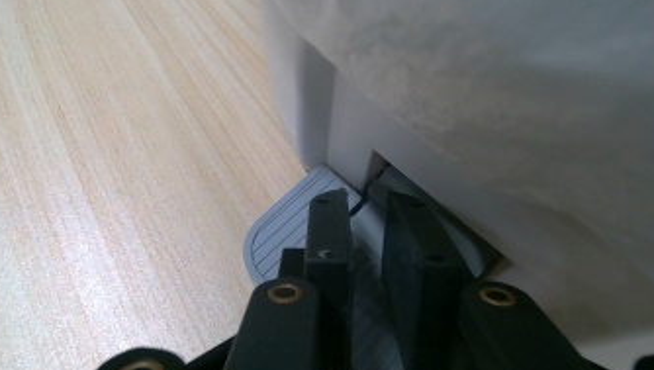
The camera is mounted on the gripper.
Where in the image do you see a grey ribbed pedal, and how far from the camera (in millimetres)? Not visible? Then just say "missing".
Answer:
<275, 241>, 94 millimeters
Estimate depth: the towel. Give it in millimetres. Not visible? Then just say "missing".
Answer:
missing
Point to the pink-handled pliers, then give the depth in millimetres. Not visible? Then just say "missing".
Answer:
missing
